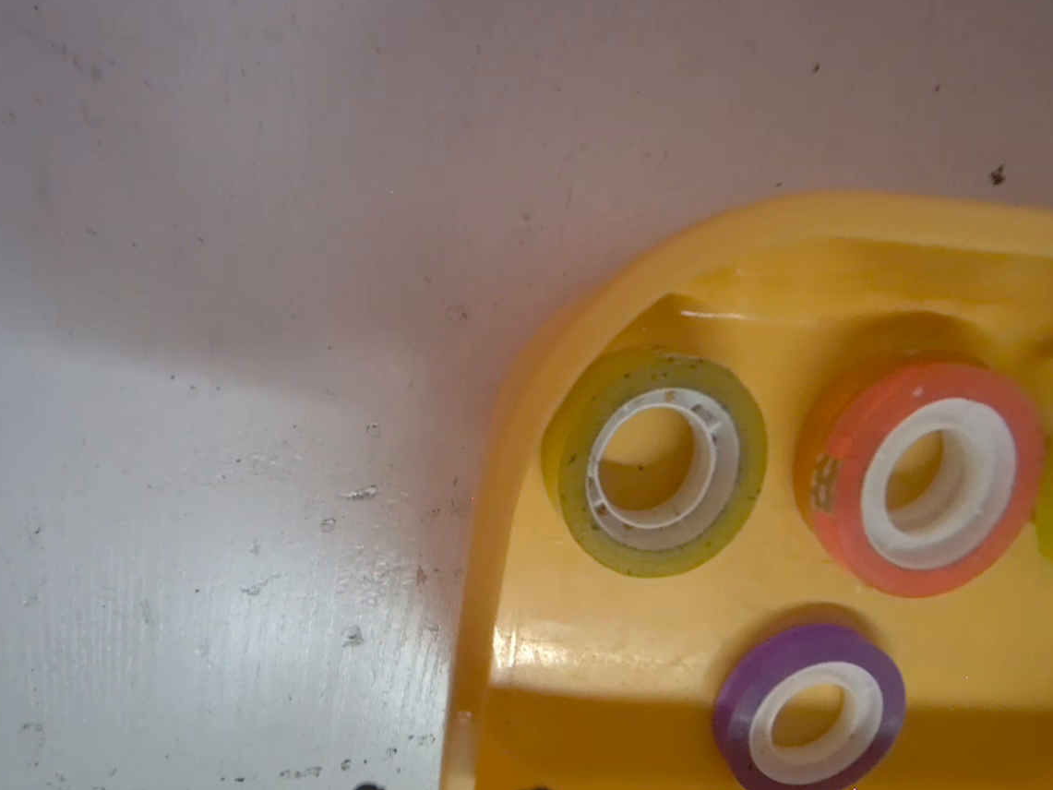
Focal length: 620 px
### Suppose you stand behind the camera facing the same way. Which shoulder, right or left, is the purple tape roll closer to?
Right.

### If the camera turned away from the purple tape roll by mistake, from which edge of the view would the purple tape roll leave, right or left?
Right.

